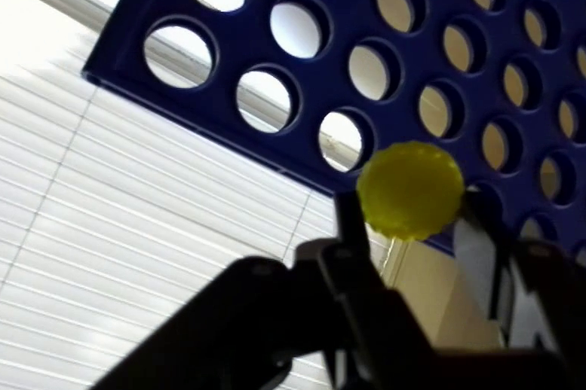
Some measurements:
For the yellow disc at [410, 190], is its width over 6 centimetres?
No.

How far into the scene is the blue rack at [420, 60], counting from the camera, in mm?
The camera is 237 millimetres from the blue rack at [420, 60].

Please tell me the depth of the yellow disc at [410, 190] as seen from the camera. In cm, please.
The camera is 15.9 centimetres from the yellow disc at [410, 190].

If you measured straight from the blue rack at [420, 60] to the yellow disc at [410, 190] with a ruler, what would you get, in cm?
I'd say 9.5 centimetres.

